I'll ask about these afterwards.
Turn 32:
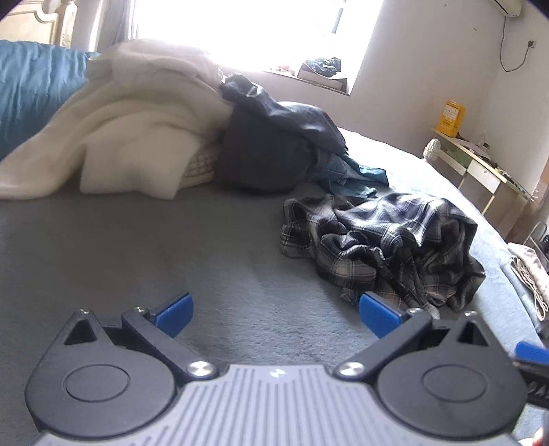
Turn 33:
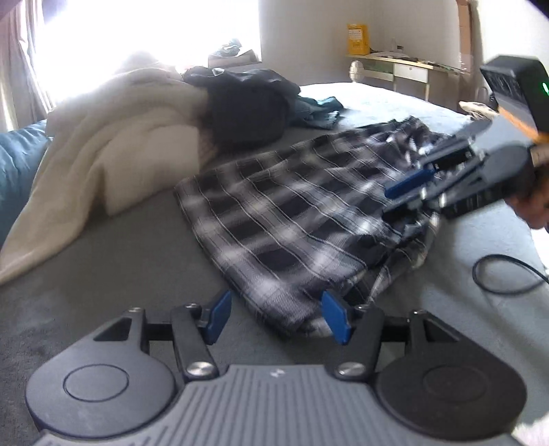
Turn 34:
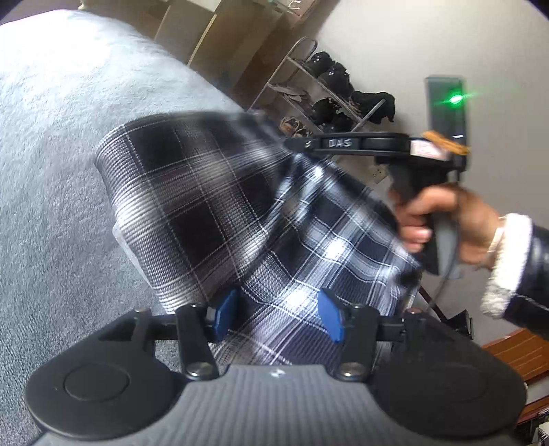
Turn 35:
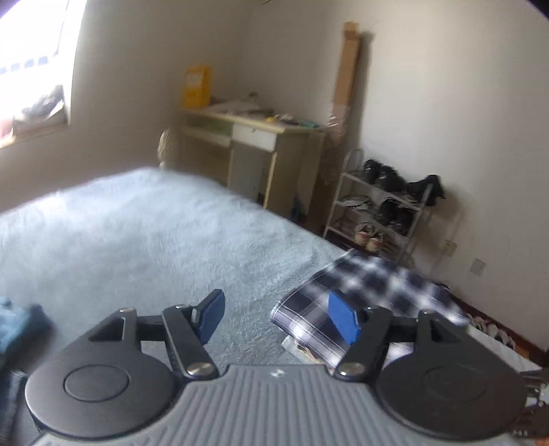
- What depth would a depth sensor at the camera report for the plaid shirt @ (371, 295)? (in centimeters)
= 34.5
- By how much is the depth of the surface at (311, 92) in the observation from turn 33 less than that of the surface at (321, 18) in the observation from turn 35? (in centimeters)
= 22.3
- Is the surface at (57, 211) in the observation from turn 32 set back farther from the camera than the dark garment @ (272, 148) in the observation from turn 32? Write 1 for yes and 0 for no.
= 0
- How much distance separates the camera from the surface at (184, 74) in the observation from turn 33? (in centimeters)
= 39.1
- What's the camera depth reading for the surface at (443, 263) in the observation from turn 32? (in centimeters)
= 28.0
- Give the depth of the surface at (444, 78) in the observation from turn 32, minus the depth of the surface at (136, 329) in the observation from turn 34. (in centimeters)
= 122.5
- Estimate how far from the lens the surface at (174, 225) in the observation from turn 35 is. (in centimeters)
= 53.9
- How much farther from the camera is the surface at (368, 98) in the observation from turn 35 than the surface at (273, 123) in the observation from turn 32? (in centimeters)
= 83.6
